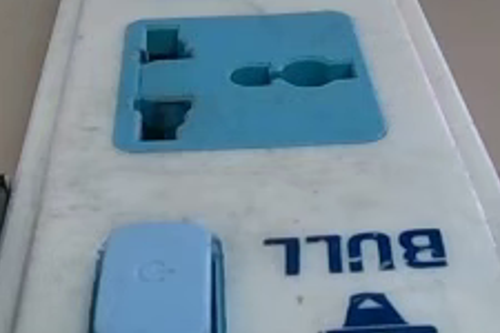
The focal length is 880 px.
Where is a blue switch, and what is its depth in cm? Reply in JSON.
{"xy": [156, 323], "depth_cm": 7.5}
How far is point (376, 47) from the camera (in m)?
0.12
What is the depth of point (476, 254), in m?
0.08
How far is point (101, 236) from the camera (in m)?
0.09
